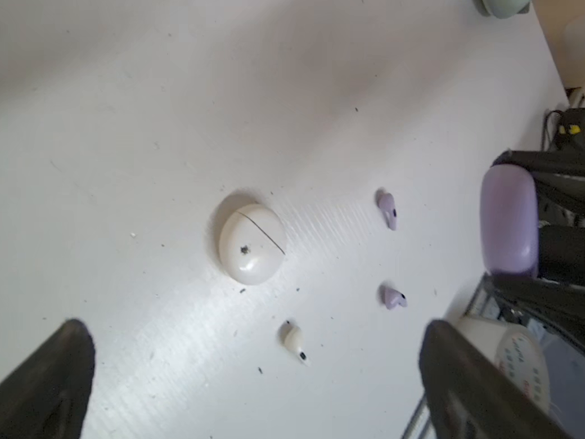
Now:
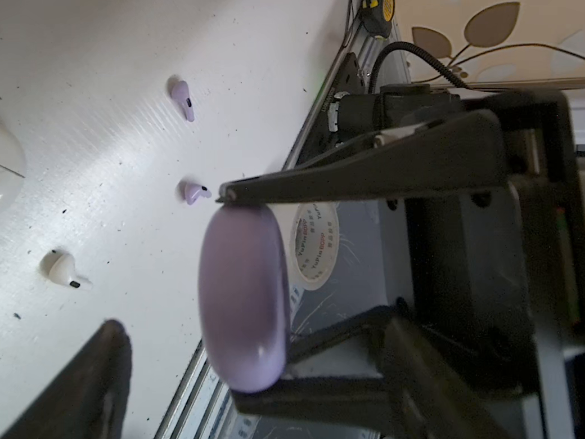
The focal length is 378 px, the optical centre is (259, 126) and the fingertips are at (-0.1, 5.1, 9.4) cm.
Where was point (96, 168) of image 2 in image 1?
[321, 258]
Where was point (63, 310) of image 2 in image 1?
[288, 377]
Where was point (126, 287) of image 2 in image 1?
[333, 375]
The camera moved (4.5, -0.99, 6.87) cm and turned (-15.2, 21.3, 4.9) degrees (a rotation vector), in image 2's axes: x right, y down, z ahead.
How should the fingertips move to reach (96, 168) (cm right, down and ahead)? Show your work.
Match in image 1: (321, 258)
Lens distortion: small
With the camera's turn undone = (321, 258) rotated by (15.2, -21.3, -4.9) degrees = (185, 153)
Disparity in x = 185 - 96 = 89 px
Pixels from centre = 185 - 259 = -74 px
Depth = (focal length * move right - pixels from centre * move ahead) / disparity = (378 * 4.5 - (-74) * 6.87) / 89 = (1701 - (-508.38)) / 89 = 2209.38 / 89 = 24.8 cm
Right of the camera ~ -10.7 cm
Down from the camera ~ 2.6 cm
Offset = (right, down, depth) - fingertips = (-10.7, 2.6, 24.8) - (-0.1, 5.1, 9.4) = (-10.6, -2.5, 15.4) cm
If I closed now, would that point be between the fingertips? no
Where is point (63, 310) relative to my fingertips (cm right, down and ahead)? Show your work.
Match in image 1: (288, 377)
Lens distortion: small
With the camera's turn undone = (288, 377) rotated by (15.2, -21.3, -4.9) degrees = (165, 259)
Disparity in x = 165 - 63 = 102 px
Pixels from centre = 165 - 259 = -94 px
Depth = (focal length * move right - pixels from centre * move ahead) / disparity = (378 * 4.5 - (-94) * 6.87) / 102 = (1701 - (-645.78)) / 102 = 2346.78 / 102 = 23.0 cm
Right of the camera ~ -12.0 cm
Down from the camera ~ 10.5 cm
Offset = (right, down, depth) - fingertips = (-12.0, 10.5, 23.0) - (-0.1, 5.1, 9.4) = (-11.9, 5.4, 13.6) cm
If I closed now, would that point be between the fingertips? no
